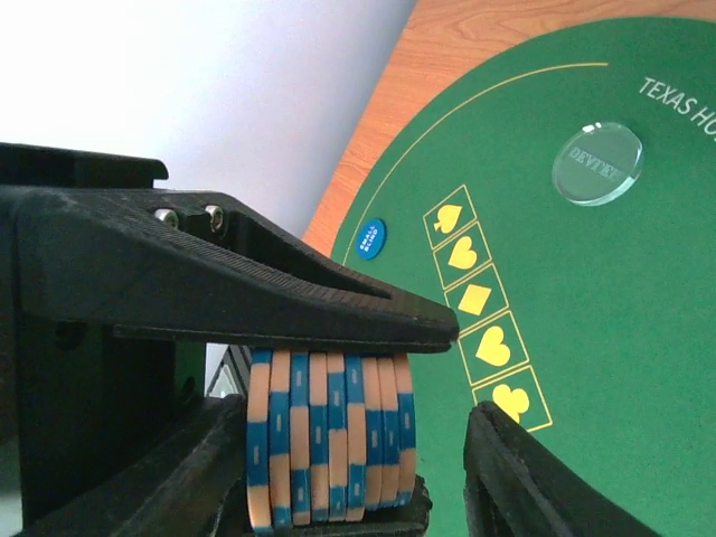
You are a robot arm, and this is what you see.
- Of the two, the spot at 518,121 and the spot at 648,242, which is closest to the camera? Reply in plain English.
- It looks like the spot at 648,242 is nearer.
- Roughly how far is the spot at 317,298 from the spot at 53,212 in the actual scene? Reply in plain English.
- About 1.8 in.
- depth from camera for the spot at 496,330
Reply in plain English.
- I'd estimate 13.7 in.
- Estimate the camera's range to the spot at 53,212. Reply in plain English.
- 2.8 in or so.
